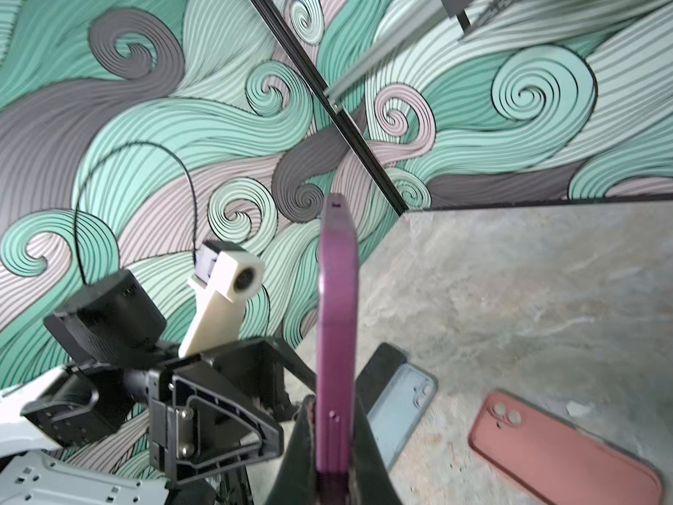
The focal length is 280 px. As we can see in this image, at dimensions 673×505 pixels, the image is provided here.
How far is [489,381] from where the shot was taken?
0.388m

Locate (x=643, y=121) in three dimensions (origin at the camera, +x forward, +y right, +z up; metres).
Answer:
(0.394, 0.421, 0.169)

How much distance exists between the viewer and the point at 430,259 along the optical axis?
2.126 feet

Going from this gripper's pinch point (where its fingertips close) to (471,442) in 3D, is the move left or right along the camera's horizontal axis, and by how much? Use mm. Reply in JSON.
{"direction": "right", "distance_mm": 166}

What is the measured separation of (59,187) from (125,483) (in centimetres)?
51.8

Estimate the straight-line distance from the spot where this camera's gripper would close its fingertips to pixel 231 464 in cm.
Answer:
11.9

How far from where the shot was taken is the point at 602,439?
283 mm

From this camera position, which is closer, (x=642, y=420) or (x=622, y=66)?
(x=642, y=420)

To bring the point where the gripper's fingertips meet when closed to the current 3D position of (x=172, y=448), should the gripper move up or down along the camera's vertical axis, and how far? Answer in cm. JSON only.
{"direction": "down", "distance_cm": 6.7}

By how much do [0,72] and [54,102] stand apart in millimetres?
81

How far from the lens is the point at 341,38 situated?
2.041 ft

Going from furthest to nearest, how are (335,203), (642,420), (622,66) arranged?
(622,66) → (642,420) → (335,203)

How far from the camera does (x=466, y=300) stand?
504 mm

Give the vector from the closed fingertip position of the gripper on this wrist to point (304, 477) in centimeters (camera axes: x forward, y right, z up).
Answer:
(-3.3, -0.4, 0.3)

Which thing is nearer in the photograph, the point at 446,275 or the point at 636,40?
the point at 636,40

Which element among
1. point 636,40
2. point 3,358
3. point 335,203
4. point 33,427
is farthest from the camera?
point 3,358

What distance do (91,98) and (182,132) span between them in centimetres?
16.8

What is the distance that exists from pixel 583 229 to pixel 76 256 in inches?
36.57

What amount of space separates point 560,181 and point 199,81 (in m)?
0.777

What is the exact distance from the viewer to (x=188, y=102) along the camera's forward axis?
0.640 meters

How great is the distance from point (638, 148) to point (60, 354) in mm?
1076

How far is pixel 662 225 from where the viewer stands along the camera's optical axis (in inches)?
14.97

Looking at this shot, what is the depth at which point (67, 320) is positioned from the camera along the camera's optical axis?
0.719 feet

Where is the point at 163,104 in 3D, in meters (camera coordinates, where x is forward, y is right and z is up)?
(0.618, -0.385, 0.309)

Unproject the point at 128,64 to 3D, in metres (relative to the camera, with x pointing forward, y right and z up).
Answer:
(0.584, -0.440, 0.372)

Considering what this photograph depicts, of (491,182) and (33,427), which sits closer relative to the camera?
(33,427)

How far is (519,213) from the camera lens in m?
0.563
